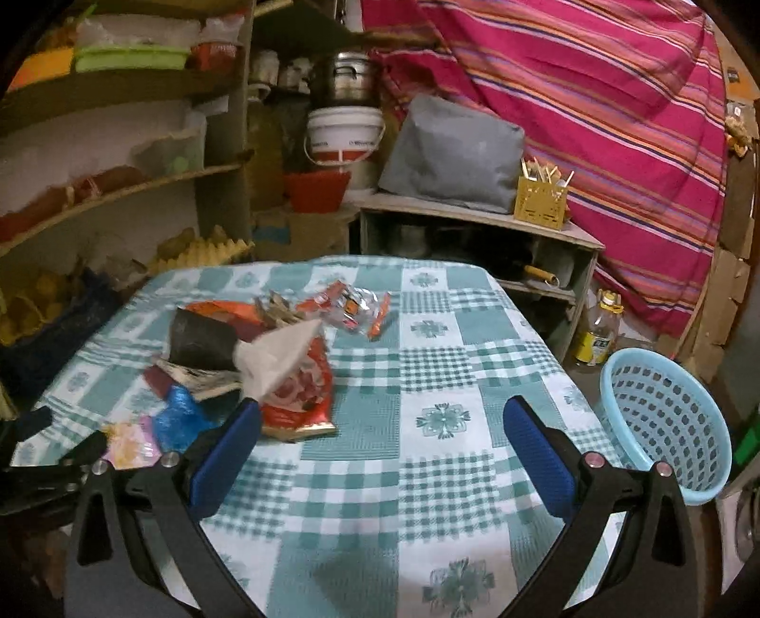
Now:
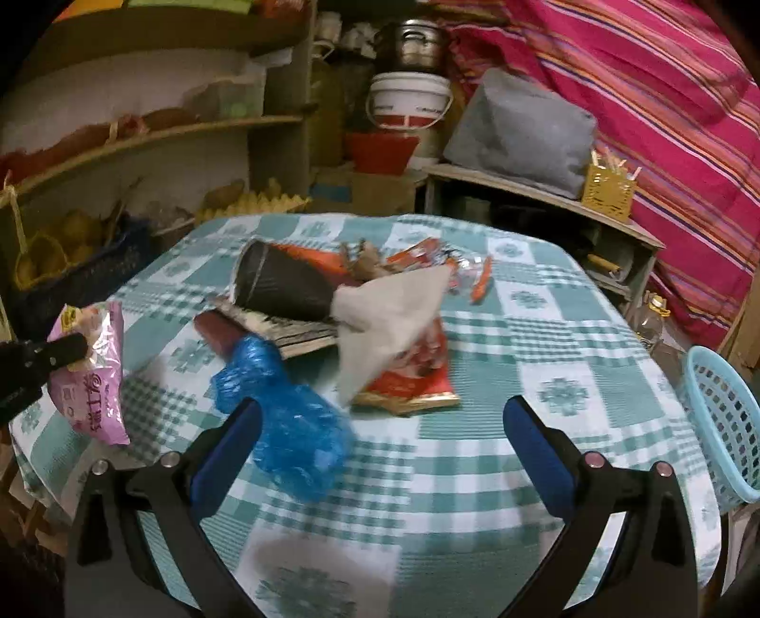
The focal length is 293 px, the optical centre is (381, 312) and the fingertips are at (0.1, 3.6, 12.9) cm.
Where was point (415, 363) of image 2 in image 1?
[301, 399]
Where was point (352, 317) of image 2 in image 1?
[245, 368]
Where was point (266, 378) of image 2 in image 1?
[187, 416]
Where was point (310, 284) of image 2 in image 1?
[219, 342]
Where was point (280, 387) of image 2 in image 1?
[196, 422]
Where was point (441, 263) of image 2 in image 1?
[342, 306]
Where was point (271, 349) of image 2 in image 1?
[189, 395]
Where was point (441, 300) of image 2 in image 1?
[307, 348]
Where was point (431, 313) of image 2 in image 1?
[293, 362]
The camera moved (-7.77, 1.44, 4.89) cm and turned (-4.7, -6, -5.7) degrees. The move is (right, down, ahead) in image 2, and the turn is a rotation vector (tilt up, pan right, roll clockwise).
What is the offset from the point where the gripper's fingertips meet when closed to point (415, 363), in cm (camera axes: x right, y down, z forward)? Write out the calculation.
Match in image 1: (301, 399)
Lens distortion: too large to triangulate
Depth ≈ 21.7 cm
Right of the camera = (x - centre x) × depth / focal length = (415 - 381) × 21.7 / 293 = 2.5 cm
Down from the camera = (y - centre y) × depth / focal length = (363 - 312) × 21.7 / 293 = 3.8 cm
Offset = (right, down, depth) - fingertips = (2.5, 3.8, 21.7) - (0.1, 3.6, 12.9) = (2.4, 0.2, 8.8) cm
Between the fingers? no
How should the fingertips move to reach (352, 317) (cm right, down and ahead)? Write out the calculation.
Match in image 1: (245, 368)
Lens distortion: too large to triangulate
Depth ≈ 19.7 cm
Right of the camera = (x - centre x) × depth / focal length = (352 - 381) × 19.7 / 293 = -1.9 cm
Down from the camera = (y - centre y) × depth / focal length = (317 - 312) × 19.7 / 293 = 0.3 cm
Offset = (right, down, depth) - fingertips = (-1.9, 0.3, 19.7) - (0.1, 3.6, 12.9) = (-2.0, -3.3, 6.8) cm
Between the fingers? no
